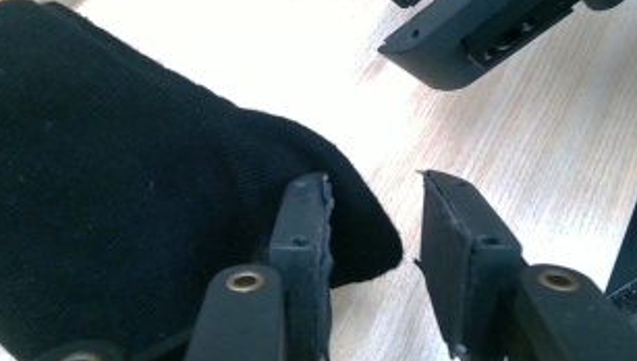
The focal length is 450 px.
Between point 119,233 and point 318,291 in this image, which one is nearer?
point 318,291

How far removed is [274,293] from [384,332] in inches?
2.98

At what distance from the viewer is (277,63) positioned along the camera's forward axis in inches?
6.18

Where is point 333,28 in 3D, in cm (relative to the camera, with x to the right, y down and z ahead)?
(0.5, -5.5, 16.4)

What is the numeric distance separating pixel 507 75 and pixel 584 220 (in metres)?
0.058

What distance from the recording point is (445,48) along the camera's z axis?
0.105 m

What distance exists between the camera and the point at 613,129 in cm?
16.1

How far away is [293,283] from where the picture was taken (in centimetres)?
7.4

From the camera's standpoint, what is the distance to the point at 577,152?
6.15 inches

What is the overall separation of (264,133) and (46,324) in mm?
56

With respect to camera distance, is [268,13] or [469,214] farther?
[268,13]

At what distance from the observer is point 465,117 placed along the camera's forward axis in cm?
15.7

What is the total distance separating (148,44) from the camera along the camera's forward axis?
15.4cm

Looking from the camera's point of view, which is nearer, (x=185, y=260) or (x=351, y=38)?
(x=185, y=260)

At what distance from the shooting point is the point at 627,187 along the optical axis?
15.4 cm

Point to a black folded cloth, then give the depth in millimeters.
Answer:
[77,175], 102 millimeters

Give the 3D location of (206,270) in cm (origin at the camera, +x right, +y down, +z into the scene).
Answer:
(-2.3, 1.9, 9.4)
